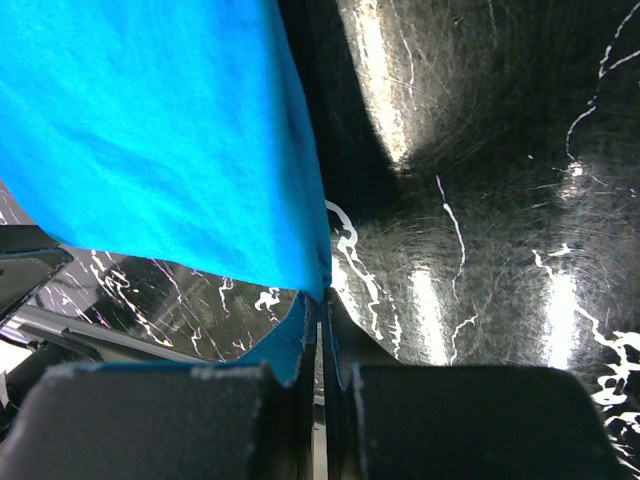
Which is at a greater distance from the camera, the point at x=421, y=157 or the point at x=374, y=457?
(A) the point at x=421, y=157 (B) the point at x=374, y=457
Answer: A
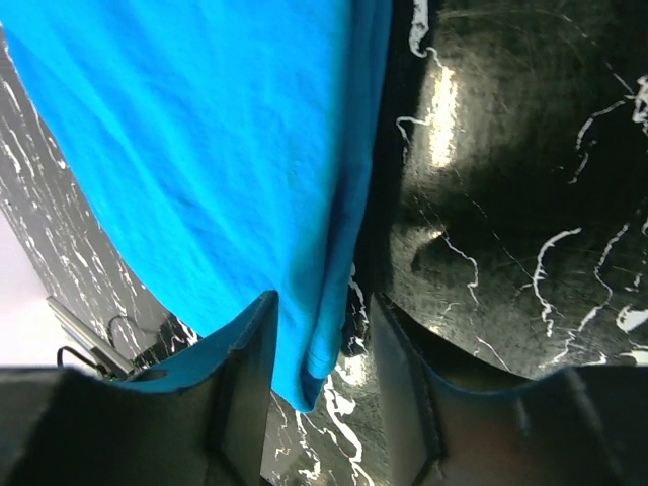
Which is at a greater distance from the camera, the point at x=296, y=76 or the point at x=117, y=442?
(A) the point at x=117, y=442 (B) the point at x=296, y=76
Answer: B
